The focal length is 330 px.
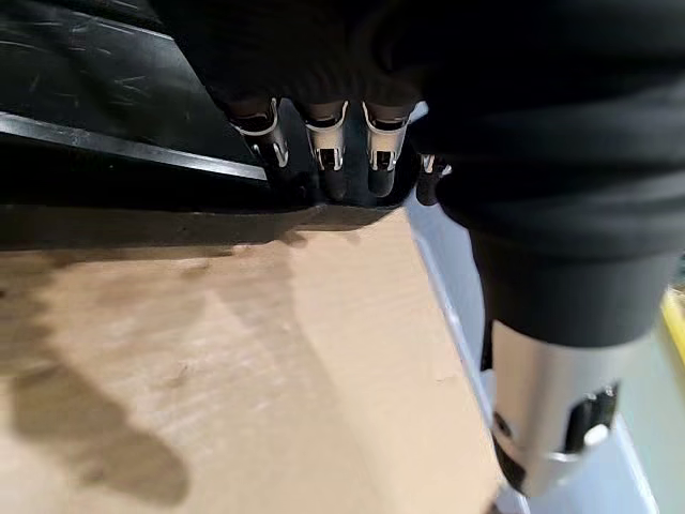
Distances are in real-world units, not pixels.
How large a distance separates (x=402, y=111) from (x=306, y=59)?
2.36 inches

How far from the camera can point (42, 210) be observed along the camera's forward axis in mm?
77

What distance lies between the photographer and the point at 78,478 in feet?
0.252

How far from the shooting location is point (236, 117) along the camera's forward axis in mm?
104

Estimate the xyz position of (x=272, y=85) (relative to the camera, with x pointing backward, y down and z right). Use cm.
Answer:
(-7.3, -4.2, -1.7)

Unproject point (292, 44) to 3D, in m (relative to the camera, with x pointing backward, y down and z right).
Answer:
(-0.062, -0.043, -0.010)

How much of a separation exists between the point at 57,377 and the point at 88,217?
40mm

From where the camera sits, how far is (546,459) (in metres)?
0.062

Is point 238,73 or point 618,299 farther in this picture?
point 238,73

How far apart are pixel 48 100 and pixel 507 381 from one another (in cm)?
15.4

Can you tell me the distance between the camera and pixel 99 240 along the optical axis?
9.3cm

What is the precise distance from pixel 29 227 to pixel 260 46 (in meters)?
0.070

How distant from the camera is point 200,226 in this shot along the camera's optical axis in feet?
0.359

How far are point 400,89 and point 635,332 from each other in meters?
0.057

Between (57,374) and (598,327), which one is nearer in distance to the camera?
(598,327)

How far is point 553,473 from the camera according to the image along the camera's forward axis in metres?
0.063

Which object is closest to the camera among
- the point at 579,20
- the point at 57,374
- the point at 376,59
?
the point at 579,20

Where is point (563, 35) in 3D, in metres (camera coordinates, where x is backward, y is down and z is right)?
(-0.037, -0.027, 0.024)

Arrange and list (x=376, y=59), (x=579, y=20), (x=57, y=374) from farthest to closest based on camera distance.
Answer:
(x=57, y=374)
(x=376, y=59)
(x=579, y=20)

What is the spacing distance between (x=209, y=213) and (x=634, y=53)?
0.346ft

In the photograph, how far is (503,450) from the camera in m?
0.067

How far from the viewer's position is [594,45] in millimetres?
37
